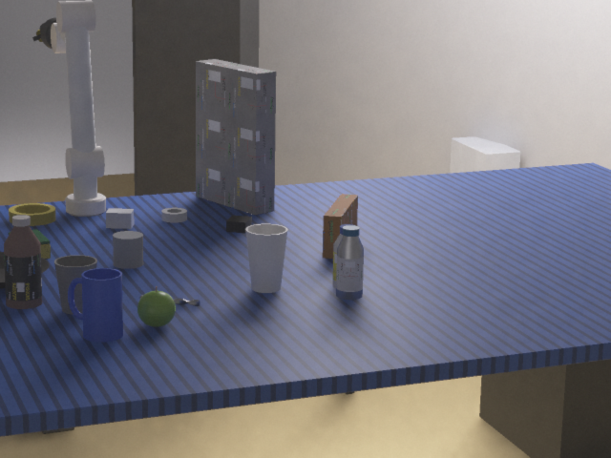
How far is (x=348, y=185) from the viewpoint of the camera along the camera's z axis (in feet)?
11.351

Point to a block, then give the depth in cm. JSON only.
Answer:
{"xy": [119, 218], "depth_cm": 305.0}

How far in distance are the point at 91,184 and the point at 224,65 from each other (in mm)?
393

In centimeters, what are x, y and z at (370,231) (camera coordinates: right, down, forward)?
(13.8, 0.5, 307.0)

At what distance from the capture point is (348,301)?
2.609 metres

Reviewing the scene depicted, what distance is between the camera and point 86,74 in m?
3.114

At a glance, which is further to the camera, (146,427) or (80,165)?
(146,427)

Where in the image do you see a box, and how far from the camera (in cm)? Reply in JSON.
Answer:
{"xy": [235, 135], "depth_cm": 318.5}

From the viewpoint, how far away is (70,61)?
3.109 metres

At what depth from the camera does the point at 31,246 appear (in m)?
2.517

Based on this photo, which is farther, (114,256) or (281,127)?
(281,127)

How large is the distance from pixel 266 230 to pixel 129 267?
0.956 ft

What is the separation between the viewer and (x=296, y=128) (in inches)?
281.54

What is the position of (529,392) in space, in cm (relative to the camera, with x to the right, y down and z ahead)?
(64.5, 47.1, 418.9)

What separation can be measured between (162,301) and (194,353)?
138 mm

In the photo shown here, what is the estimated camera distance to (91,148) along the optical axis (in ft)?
10.270

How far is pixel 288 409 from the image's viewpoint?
14.878 ft

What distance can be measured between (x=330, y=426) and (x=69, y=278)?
2.046 meters

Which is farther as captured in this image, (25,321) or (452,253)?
(452,253)
